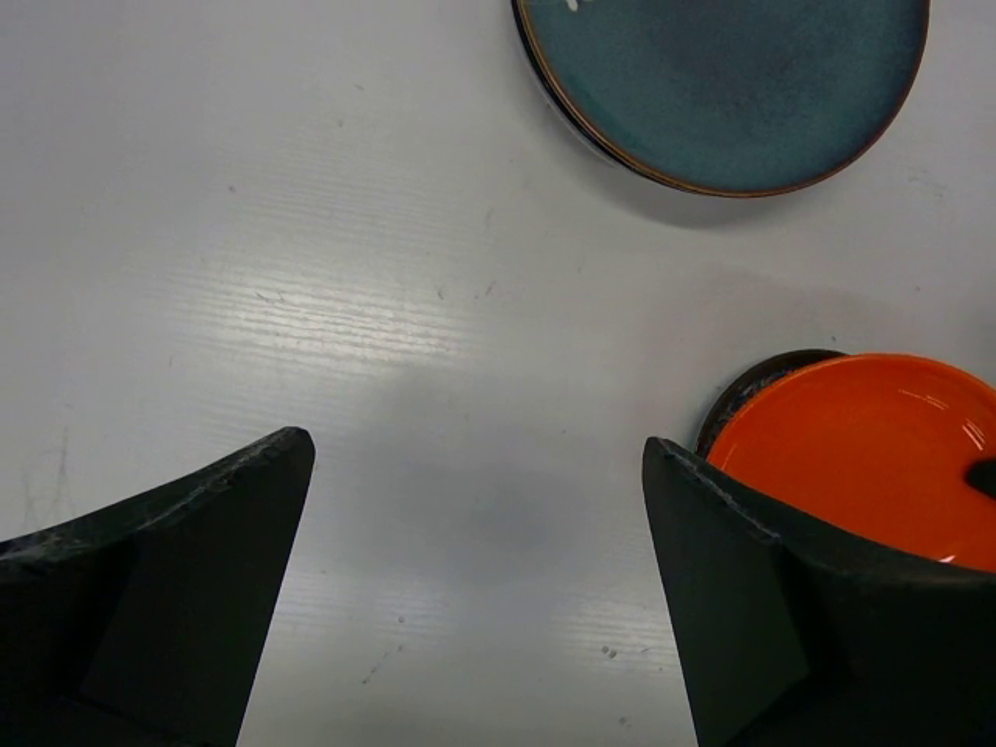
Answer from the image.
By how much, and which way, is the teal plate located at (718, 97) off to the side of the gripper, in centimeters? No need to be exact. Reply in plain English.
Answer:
Lining my fingers up with the teal plate located at (718, 97) takes a sideways move of 12 cm right.
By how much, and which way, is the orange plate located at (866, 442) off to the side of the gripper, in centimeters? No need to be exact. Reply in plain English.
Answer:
Lining my fingers up with the orange plate located at (866, 442) takes a sideways move of 21 cm right.
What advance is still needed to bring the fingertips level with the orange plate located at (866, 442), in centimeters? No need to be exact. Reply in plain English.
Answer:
The along-axis distance from the fingertips to the orange plate located at (866, 442) works out to 11 cm.
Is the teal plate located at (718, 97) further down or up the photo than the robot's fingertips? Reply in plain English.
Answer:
The teal plate located at (718, 97) is further up in the photo.
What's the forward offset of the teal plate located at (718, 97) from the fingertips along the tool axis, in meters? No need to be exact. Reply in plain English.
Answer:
Projected onto the approach axis, the distance from the fingertips to the teal plate located at (718, 97) comes to 0.23 m.
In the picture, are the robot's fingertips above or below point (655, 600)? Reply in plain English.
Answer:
The robot's fingertips appear above point (655, 600) in the picture.
